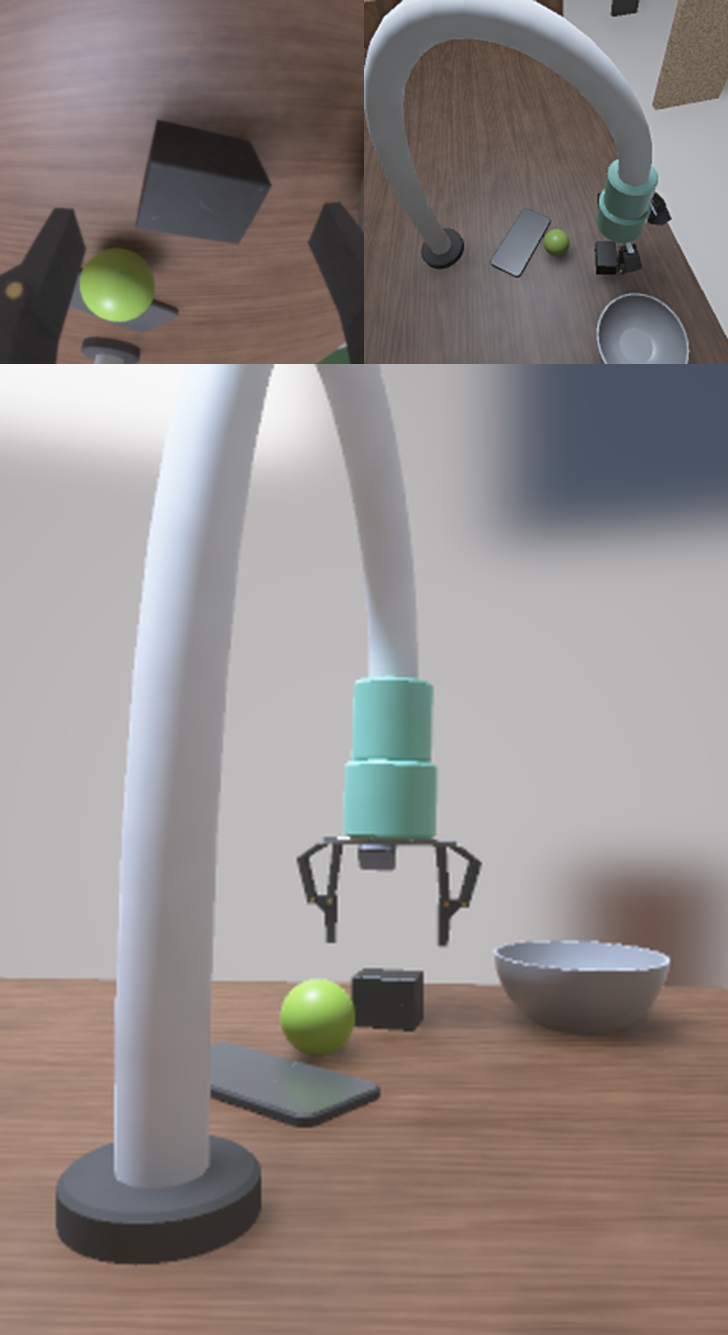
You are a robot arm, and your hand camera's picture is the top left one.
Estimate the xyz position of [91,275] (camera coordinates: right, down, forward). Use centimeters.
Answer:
(-5.8, 6.3, 16.1)

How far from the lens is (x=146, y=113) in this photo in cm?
13.5

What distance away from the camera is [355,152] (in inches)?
5.94

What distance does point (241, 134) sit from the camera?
0.468 feet

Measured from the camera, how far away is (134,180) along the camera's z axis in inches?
6.30

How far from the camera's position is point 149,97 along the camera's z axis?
0.424ft

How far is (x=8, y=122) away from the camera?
5.26 inches

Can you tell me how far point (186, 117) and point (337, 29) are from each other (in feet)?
0.318

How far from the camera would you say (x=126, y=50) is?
115mm

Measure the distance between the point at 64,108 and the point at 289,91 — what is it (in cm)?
12.2

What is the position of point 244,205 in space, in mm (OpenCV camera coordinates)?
(28, 10, 116)

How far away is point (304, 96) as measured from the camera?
129 millimetres

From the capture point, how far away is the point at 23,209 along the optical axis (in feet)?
0.574

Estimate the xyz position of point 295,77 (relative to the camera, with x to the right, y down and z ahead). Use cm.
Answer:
(6.1, -5.4, 12.3)
